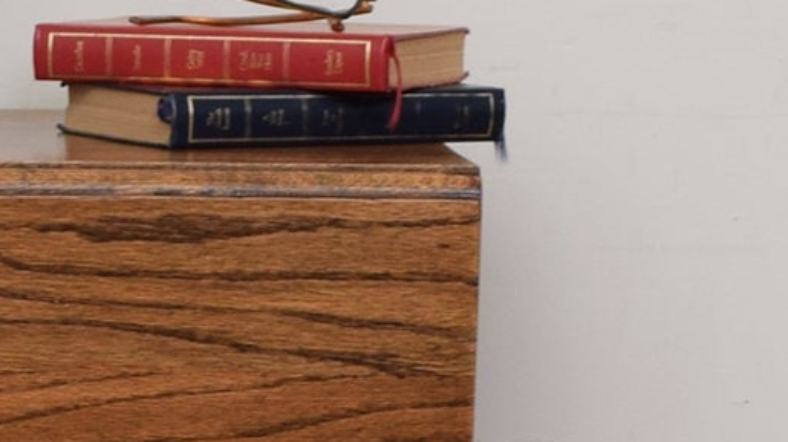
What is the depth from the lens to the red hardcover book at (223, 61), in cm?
301.1
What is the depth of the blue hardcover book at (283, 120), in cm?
299.4
